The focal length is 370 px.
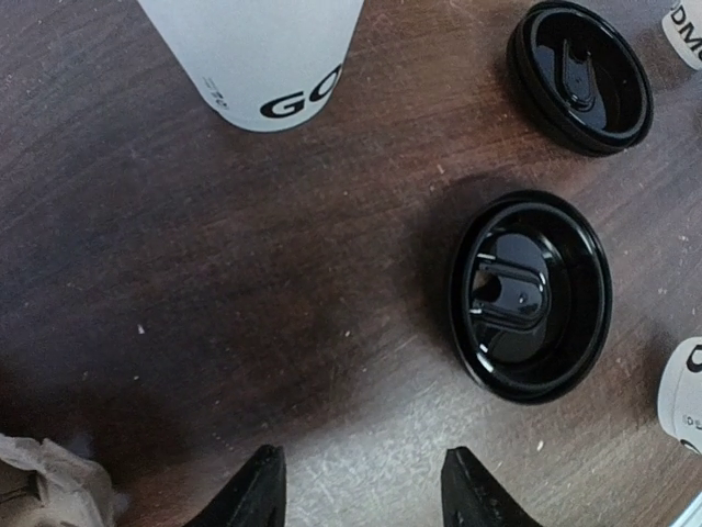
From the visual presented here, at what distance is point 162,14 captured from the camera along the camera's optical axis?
70 millimetres

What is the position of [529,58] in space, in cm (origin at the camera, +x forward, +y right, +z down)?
(13.9, 7.8, -10.0)

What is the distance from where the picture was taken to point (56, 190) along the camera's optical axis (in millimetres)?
138

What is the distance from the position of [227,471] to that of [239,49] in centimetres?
15.9

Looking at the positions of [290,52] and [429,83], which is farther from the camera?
[429,83]

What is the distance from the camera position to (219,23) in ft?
0.236

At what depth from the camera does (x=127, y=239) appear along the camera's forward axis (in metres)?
0.141

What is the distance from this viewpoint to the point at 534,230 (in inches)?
5.99

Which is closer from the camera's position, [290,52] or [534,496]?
[290,52]

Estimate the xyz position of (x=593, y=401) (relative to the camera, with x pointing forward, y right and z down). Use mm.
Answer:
(162, 124, 68)

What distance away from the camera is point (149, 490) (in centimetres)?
13.2

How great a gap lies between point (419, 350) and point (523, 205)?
74 mm

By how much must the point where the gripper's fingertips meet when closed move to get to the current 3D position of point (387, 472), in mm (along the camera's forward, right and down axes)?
(53, 11, 34)

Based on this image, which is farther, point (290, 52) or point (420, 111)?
point (420, 111)

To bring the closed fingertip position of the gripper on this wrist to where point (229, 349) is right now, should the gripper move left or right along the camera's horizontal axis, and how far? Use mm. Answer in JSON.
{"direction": "left", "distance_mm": 55}

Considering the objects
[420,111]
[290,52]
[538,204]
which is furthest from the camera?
[420,111]

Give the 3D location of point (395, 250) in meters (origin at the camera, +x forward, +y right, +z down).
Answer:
(0.156, 0.015, -0.010)

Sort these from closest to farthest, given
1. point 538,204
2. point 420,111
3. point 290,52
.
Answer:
point 290,52
point 538,204
point 420,111

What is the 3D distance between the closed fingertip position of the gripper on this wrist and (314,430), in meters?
0.057

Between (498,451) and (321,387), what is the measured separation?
9.0 centimetres

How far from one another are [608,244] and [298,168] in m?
0.166

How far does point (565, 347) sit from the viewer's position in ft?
0.492

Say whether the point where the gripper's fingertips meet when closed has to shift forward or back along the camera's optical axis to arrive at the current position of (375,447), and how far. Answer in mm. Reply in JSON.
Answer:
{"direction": "forward", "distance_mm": 54}

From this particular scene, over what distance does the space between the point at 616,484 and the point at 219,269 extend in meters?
0.249

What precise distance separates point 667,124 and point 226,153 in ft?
0.963

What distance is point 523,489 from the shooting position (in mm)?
153

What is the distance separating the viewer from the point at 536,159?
0.557ft
